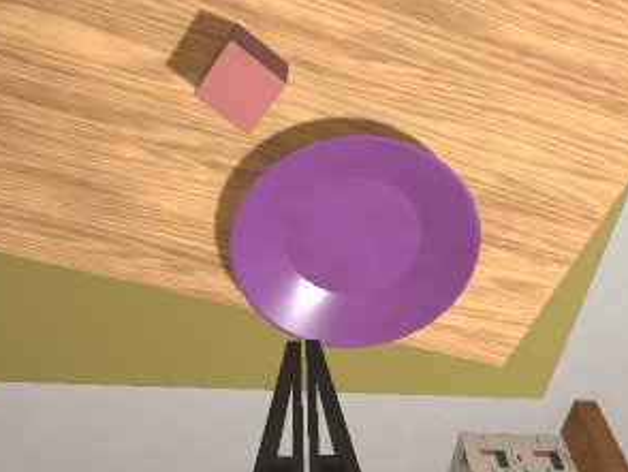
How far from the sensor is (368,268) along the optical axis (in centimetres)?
47.4

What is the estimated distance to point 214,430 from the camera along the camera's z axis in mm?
1917

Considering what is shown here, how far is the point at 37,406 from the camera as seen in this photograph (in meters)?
1.85

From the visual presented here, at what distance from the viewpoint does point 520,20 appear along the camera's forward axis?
0.39m

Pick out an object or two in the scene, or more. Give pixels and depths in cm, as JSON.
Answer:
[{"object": "plate", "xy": [355, 242], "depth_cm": 46.1}, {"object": "cube", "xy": [242, 80], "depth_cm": 36.3}]

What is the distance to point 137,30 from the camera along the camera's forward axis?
38.6cm

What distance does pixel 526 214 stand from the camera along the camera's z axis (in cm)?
45.6

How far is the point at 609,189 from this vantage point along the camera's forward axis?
1.465 feet
